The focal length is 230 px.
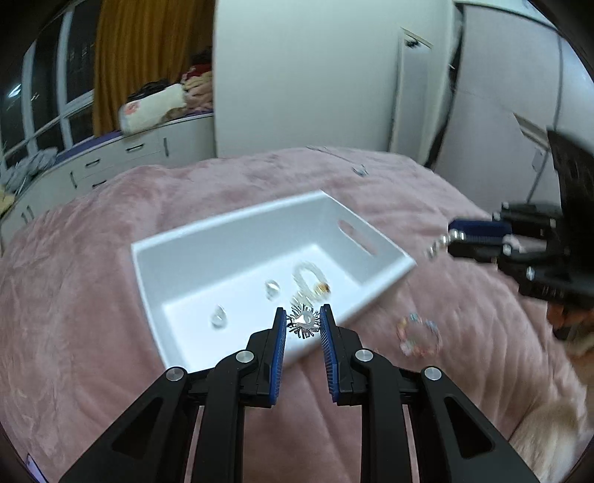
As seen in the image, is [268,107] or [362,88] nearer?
[268,107]

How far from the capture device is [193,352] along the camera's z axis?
0.233m

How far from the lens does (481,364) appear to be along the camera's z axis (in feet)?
0.795

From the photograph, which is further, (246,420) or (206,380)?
(246,420)

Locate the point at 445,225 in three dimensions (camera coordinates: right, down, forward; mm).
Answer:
(354, -75, 469)

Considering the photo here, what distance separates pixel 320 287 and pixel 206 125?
1.354m

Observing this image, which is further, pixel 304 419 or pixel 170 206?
pixel 170 206

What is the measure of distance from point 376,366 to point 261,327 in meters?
0.224

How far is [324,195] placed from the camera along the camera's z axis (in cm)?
34.7

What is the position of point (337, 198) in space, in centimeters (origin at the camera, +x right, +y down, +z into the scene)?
(8.7, -13.2, 50.6)

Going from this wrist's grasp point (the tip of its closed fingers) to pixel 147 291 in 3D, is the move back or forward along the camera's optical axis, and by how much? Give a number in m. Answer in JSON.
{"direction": "forward", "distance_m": 0.049}

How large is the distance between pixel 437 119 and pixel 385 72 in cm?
70.4

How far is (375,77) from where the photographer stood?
107.5 centimetres

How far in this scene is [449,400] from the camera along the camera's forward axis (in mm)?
51

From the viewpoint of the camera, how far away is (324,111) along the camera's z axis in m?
1.146

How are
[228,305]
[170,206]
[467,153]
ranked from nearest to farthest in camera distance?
[228,305]
[170,206]
[467,153]

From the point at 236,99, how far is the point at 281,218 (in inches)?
38.42

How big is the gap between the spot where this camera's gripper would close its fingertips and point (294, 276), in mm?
213

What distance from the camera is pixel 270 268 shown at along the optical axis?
1.144ft

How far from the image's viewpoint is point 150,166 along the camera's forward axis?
1.672 ft

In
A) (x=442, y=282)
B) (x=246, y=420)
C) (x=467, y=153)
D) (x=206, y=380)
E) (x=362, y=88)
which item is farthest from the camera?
(x=467, y=153)

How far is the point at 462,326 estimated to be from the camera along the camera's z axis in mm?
292

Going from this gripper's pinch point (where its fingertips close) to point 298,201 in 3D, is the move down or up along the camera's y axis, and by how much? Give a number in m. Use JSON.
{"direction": "up", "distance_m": 0.112}

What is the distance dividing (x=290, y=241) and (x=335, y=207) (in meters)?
0.088

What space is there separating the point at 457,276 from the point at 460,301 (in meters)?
0.059

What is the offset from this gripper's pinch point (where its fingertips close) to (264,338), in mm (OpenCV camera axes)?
(-15, 0, -38)

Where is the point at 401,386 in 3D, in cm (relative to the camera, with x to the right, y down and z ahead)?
(3.5, 4.5, 6.4)
